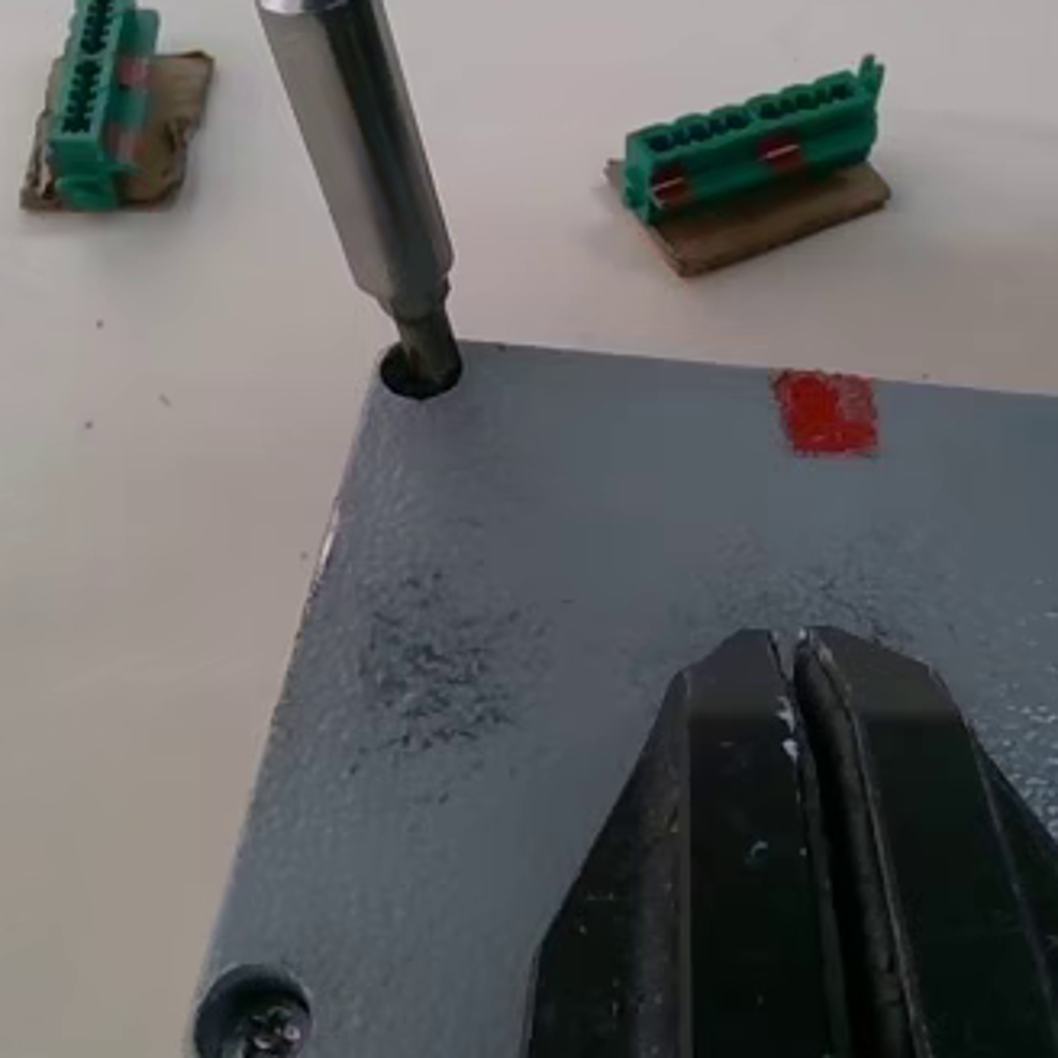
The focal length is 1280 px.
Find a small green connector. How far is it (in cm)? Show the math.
Pixel: (817, 124)
Endpoints: (622, 186), (874, 106)
Span in pixels = √((874 - 622)² + (186 - 106)²) = 264 px
Physical span ≈ 4.1 cm
Distance from the camera = focal length × physical span / span in pixels = 1280 × 4.1 / 264 = 19.9 cm
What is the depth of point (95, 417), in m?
0.164
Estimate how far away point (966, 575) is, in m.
0.099
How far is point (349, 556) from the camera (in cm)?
9.9
